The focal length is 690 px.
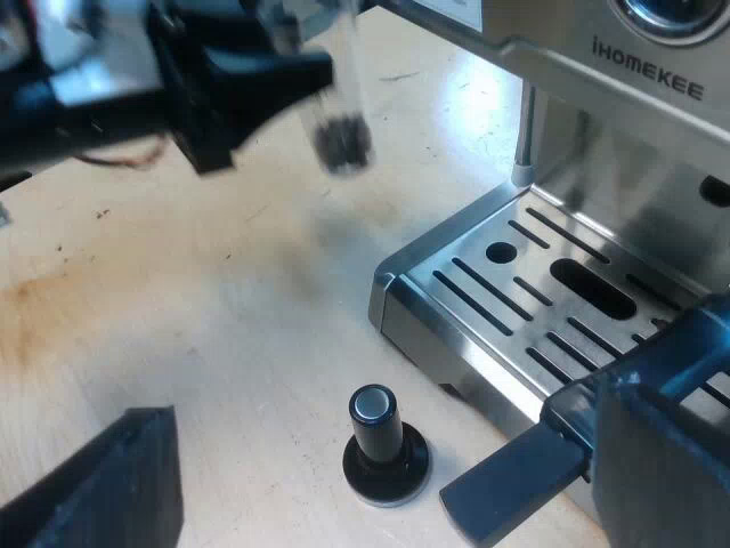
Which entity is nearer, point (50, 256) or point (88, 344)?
point (88, 344)

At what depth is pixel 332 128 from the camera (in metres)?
0.43

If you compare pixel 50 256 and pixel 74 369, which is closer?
pixel 74 369

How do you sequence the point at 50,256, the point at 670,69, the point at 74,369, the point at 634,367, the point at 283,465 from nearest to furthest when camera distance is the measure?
the point at 670,69, the point at 634,367, the point at 283,465, the point at 74,369, the point at 50,256

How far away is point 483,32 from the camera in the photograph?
0.26 metres

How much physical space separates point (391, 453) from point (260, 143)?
1.163ft

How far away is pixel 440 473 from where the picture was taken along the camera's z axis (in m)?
0.40

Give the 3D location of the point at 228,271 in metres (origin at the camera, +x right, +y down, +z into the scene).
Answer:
(-0.112, -0.012, 0.531)

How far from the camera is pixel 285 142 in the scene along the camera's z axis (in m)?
0.63

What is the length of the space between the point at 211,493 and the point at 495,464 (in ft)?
0.77

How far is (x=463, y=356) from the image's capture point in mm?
390

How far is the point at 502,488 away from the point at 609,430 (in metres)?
0.13

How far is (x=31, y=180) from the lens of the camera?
640 millimetres

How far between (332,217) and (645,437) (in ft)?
1.55

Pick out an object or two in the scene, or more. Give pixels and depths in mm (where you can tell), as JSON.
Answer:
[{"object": "black knob", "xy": [384, 445], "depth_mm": 370}, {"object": "steam wand", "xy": [525, 126], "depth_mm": 406}, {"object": "glass", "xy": [331, 91]}]

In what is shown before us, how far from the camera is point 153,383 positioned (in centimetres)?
47.1

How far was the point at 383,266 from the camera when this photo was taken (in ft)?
1.44

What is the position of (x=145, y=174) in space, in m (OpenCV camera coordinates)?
(-0.205, -0.100, 0.625)
